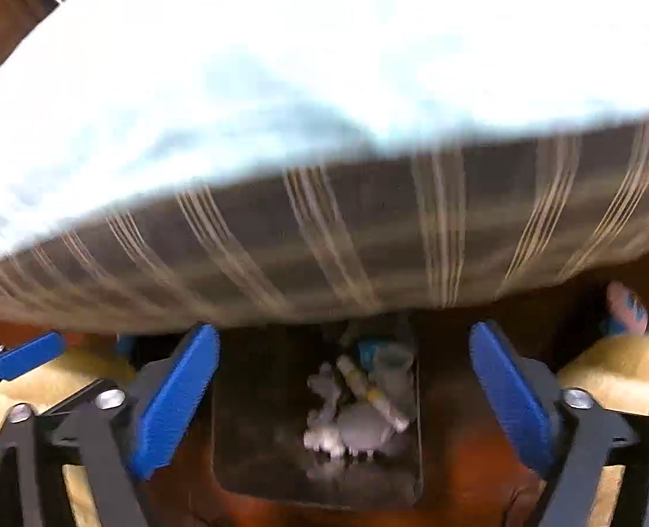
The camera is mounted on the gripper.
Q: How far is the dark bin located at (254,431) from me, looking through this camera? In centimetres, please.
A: I'd estimate 49.1cm.
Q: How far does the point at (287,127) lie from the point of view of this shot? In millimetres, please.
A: Depth: 92mm.
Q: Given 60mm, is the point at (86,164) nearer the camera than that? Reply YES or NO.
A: NO.
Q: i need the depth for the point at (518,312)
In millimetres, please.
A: Roughly 413mm.
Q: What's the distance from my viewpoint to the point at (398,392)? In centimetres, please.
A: Its depth is about 42.7cm.
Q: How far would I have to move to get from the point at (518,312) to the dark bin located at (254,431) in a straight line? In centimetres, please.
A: Somewhere around 40.6cm.
